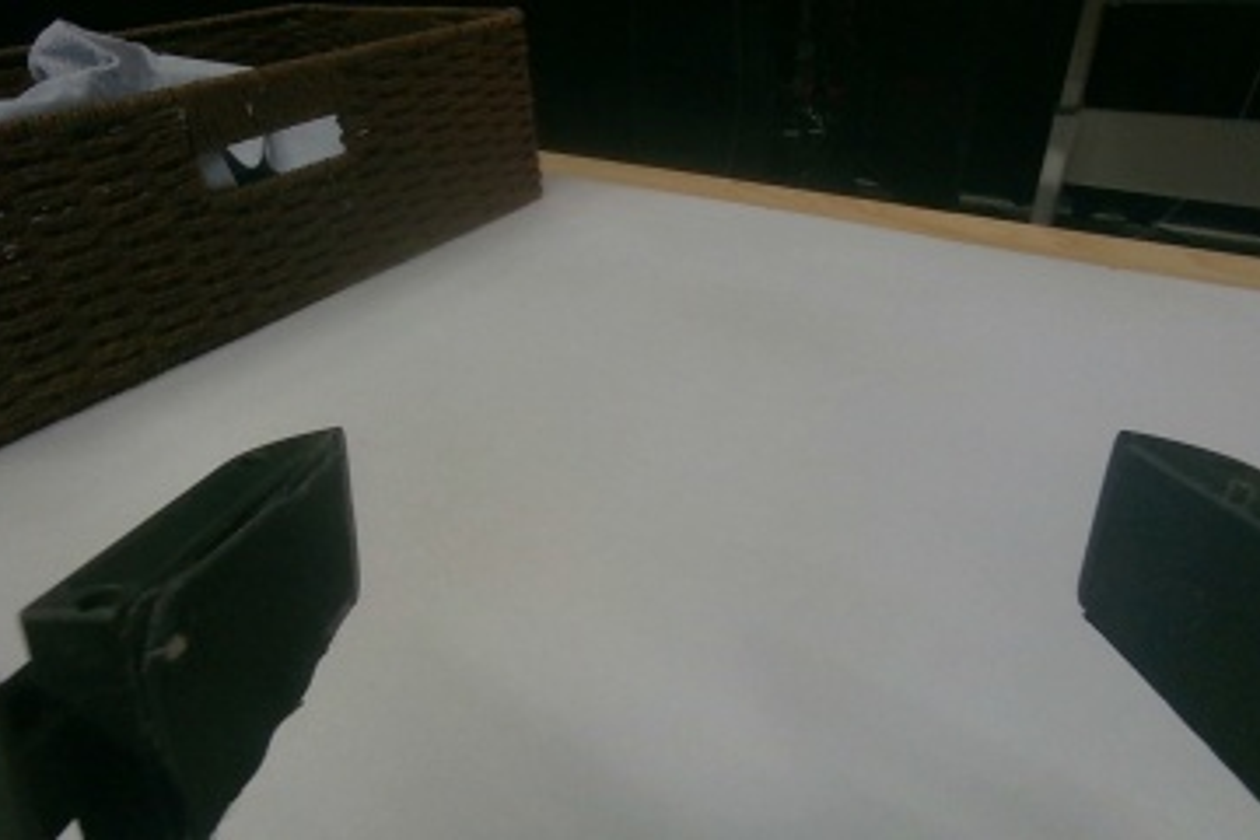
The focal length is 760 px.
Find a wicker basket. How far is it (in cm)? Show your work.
Pixel: (85, 267)
Endpoints: (145, 96), (252, 328)
Span in the image = sqrt((252 - 145)**2 + (328 - 96)**2) = 255 px
Physical span ~ 11.5 cm
Distance = focal length * physical span / span in the image = 760 * 11.5 / 255 = 34.3 cm
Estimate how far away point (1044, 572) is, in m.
0.23
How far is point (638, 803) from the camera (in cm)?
18.2
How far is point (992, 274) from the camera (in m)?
0.40
